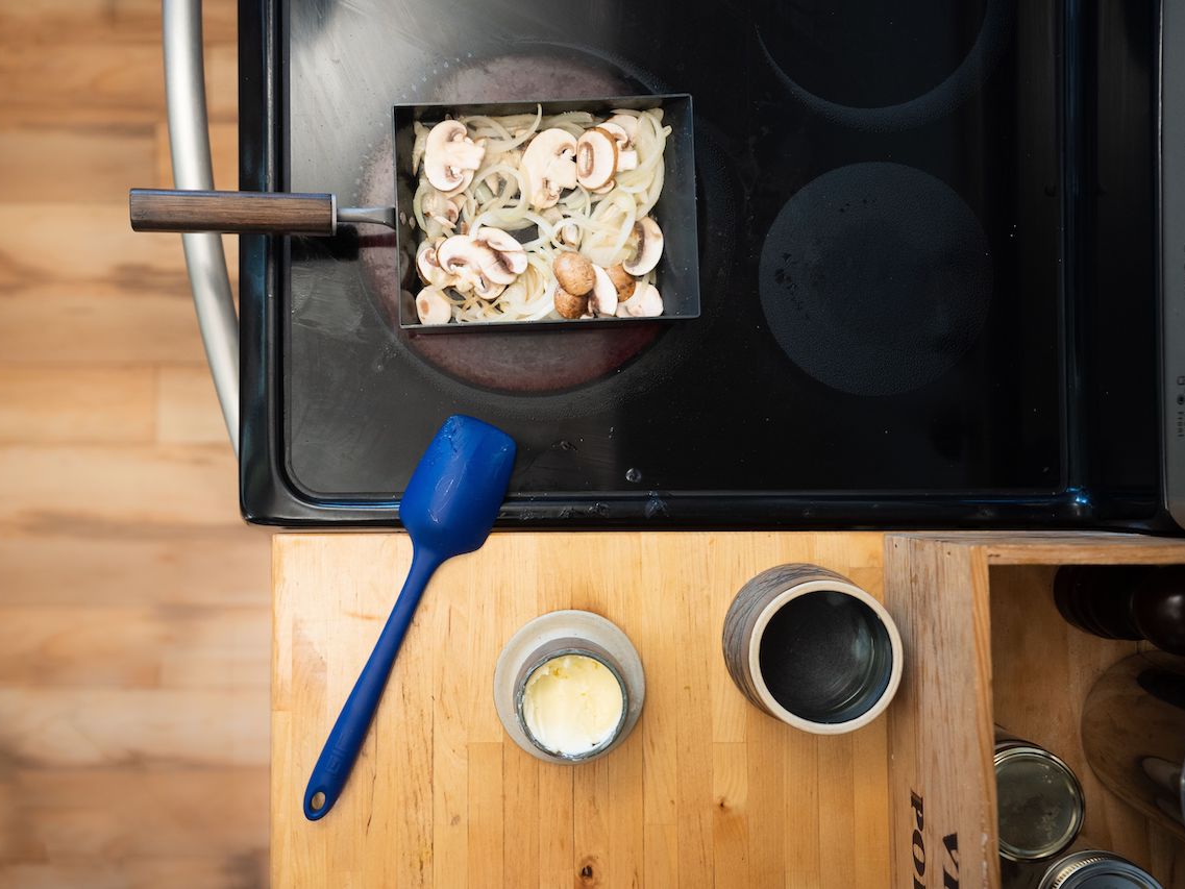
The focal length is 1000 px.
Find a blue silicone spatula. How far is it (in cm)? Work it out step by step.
Pixel: (435, 536)
Edge pixels: (311, 820), (487, 423)
Apparent size = √((487 - 311)² + (820 - 423)²) = 434 px
True size ≈ 27.5 cm
Depth = focal length × true size / apparent size = 1000 × 27.5 / 434 = 63.4 cm
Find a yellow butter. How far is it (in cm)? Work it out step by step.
Pixel: (572, 704)
Edge pixels: (539, 741), (606, 666)
Apparent size = √((606 - 539)² + (741 - 666)²) = 101 px
True size ≈ 6.0 cm
Depth = focal length × true size / apparent size = 1000 × 6.0 / 101 = 59.4 cm
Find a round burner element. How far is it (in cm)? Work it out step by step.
Pixel: (877, 278)
Edge pixels: (762, 307), (986, 248)
Apparent size = √((986 - 762)² + (307 - 248)²) = 232 px
True size ≈ 16.1 cm
Depth = focal length × true size / apparent size = 1000 × 16.1 / 232 = 69.4 cm
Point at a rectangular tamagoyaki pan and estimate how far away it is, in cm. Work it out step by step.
Pixel: (406, 229)
Edge pixels: (130, 210), (695, 205)
Apparent size = √((695 - 130)² + (210 - 205)²) = 565 px
True size ≈ 37.9 cm
Depth = focal length × true size / apparent size = 1000 × 37.9 / 565 = 67.1 cm
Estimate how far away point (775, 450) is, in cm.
69.1
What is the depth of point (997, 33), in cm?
69.3
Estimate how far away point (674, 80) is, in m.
0.691
